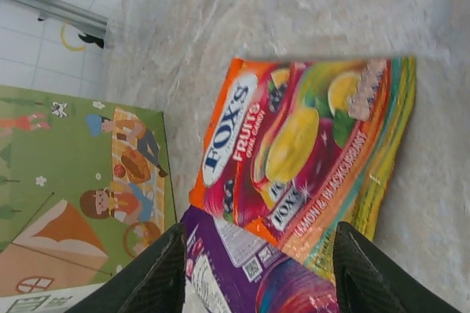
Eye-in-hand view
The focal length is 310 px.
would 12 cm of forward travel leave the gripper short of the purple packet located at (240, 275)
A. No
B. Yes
A.

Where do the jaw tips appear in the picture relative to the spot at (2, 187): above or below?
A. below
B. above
A.

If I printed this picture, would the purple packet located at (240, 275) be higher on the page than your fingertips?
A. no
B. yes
A.

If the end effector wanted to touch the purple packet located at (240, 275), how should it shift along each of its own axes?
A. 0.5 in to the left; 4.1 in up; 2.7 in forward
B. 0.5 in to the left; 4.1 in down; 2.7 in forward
B.

